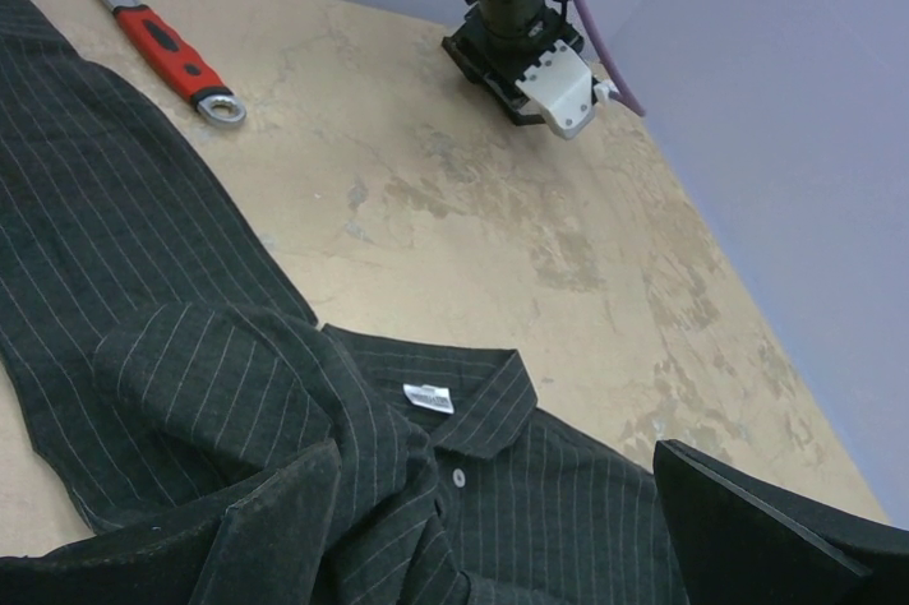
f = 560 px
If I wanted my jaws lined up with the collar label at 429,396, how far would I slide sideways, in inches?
1.9 left
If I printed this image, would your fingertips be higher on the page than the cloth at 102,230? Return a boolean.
false
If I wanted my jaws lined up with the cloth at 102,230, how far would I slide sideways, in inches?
9.7 left
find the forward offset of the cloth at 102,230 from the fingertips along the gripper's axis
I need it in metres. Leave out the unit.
0.208
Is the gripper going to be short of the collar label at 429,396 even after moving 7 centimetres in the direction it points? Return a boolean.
true
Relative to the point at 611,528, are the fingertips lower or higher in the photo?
higher
